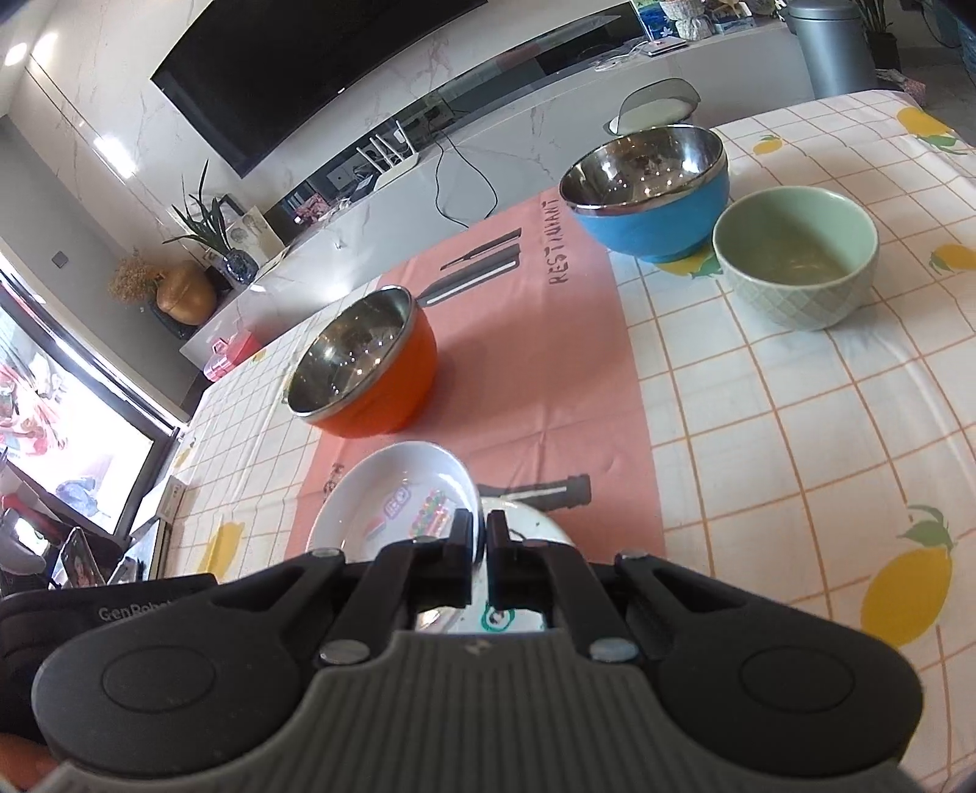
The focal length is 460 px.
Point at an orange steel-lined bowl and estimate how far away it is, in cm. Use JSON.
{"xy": [374, 370], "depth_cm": 28.5}
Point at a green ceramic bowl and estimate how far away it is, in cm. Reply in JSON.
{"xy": [798, 252], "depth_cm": 21.8}
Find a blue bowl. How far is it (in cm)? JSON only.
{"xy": [656, 205], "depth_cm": 24.0}
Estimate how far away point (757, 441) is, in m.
0.194
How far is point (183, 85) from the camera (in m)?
1.170
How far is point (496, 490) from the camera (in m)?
0.266
